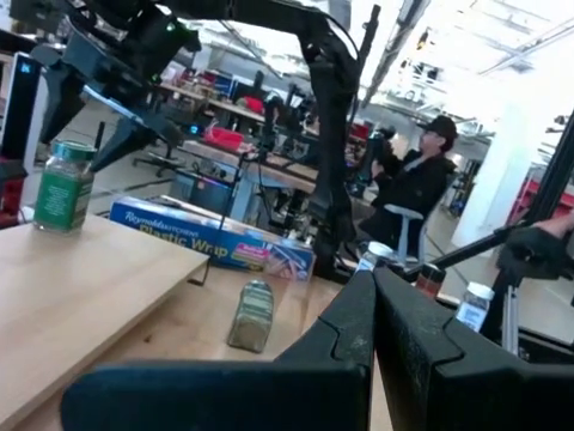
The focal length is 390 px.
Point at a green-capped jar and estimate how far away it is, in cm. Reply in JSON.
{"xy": [68, 175], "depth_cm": 43.7}
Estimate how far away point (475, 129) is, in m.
4.348
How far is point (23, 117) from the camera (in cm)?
236.8
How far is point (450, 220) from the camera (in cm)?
431.9
